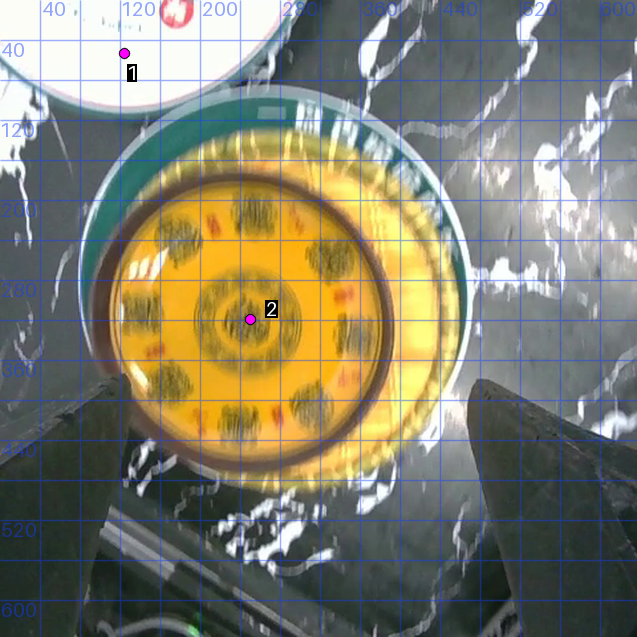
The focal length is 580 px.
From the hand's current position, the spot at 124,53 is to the left.
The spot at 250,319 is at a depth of 0.290 metres.
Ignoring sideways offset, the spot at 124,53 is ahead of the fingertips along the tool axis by 0.205 metres.
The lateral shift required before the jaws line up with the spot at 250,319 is 0.026 metres to the left.
